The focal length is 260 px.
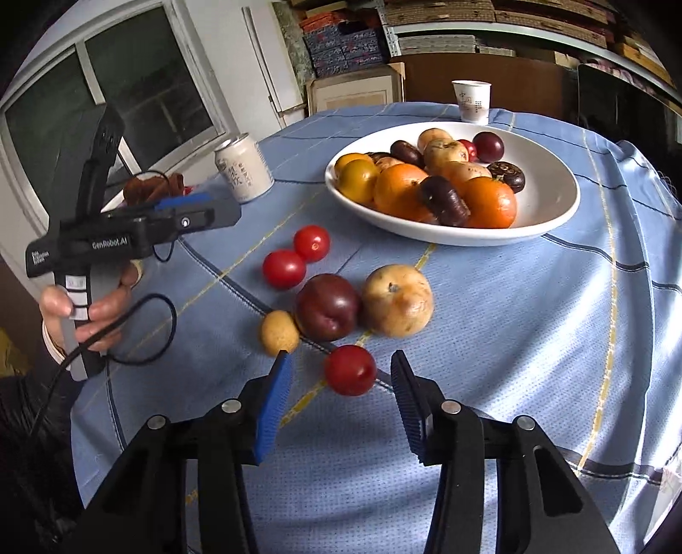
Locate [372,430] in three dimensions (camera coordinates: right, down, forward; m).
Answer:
(0.015, 0.070, 0.118)

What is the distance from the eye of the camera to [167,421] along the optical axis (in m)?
0.06

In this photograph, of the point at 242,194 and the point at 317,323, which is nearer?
the point at 317,323

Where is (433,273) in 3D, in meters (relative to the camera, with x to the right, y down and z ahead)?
(0.063, -0.012, 0.176)

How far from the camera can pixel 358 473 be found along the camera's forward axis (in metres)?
0.10

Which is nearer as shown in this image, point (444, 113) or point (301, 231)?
point (301, 231)

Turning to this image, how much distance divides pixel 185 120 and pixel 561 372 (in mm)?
1654

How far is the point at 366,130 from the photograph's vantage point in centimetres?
43.5

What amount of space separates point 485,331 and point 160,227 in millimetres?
193

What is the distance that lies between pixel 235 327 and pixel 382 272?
0.12 meters

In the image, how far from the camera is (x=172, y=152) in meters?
1.03

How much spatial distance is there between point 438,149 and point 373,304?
0.18 meters

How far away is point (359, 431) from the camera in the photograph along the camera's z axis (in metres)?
0.12

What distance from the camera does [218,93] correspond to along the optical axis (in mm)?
1011

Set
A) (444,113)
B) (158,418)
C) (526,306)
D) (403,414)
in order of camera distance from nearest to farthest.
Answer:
(158,418), (403,414), (526,306), (444,113)

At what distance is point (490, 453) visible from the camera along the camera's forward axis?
0.06m

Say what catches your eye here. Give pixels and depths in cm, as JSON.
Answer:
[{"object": "dark plum", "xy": [328, 307], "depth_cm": 14.1}, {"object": "drink can", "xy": [244, 171], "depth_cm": 29.9}, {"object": "tan round fruit", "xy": [399, 301], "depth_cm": 13.5}, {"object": "paper cup", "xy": [471, 102], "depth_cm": 33.0}, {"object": "small red fruit", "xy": [351, 370], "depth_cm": 12.3}, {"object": "small yellow fruit", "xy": [279, 333], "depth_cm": 14.7}]

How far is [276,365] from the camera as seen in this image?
10.3 centimetres
